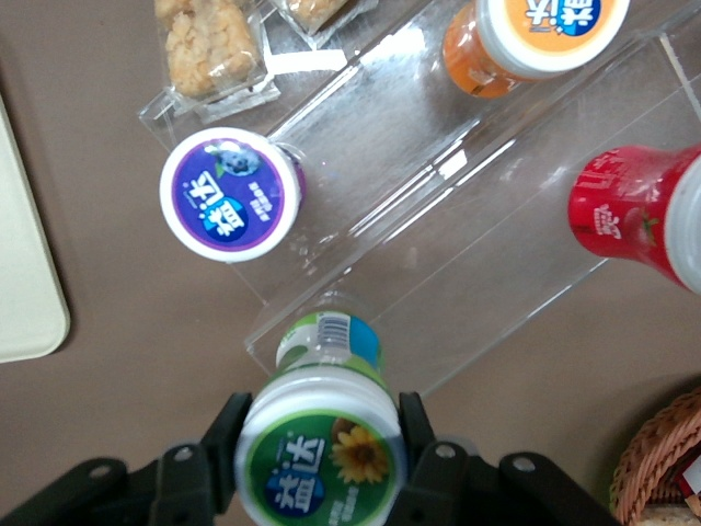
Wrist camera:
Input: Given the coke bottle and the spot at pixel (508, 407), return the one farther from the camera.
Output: I don't see any coke bottle in this image.
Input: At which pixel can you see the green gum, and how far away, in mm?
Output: (322, 459), 123 mm
